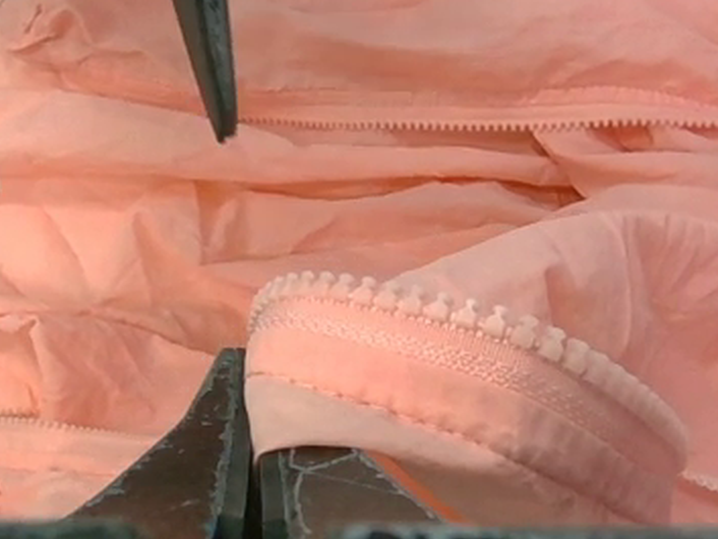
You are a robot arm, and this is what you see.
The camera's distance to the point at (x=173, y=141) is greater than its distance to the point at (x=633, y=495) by 23.8 centimeters.
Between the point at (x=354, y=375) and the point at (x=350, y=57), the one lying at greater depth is the point at (x=350, y=57).
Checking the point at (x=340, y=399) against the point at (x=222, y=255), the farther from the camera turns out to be the point at (x=222, y=255).
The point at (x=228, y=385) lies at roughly 12.1 centimeters from the camera.
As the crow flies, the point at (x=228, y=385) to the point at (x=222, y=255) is 23.5 centimeters.
